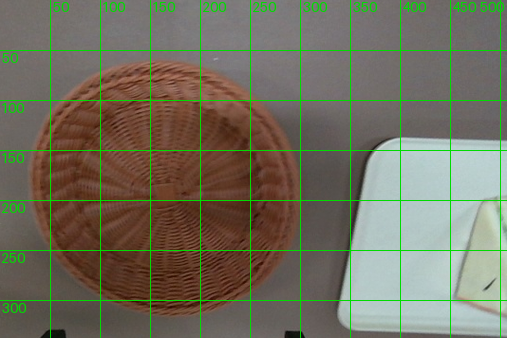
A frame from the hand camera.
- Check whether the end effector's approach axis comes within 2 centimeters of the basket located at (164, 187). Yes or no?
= No.
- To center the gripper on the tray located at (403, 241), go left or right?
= right
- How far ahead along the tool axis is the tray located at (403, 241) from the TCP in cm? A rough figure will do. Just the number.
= 30
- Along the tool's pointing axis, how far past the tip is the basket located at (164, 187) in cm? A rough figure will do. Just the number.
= 28
